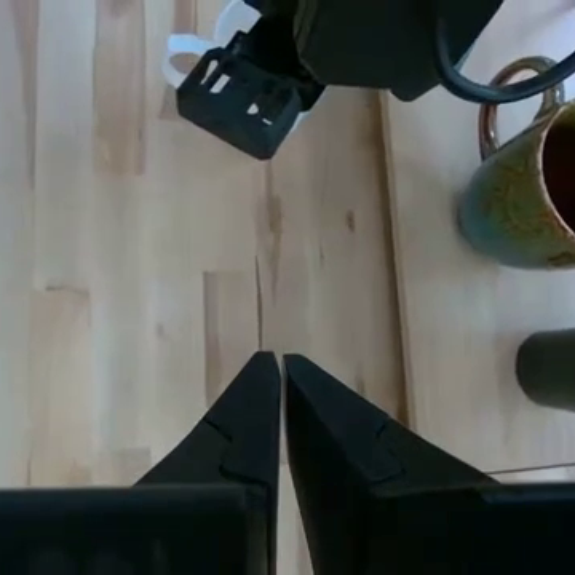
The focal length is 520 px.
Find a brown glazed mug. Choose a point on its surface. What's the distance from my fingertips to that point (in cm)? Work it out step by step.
Where the fingertips would meet: pixel (293, 377), depth: about 10.9 cm
Brown glazed mug: pixel (572, 197), depth: about 37.1 cm
Forward = object depth - fingertip depth = 37.1 - 10.9 = 26.2 cm
Right of the fingertips: about 22.7 cm
Down from the fingertips: about -8.5 cm
Straight-line distance = sqrt(forward^2 + right^2 + down^2) = sqrt(26.2^2 + 22.7^2 + (-8.5)^2) = 35.7 cm
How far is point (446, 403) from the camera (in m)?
0.400
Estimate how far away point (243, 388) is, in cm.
8.6
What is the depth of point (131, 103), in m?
0.430
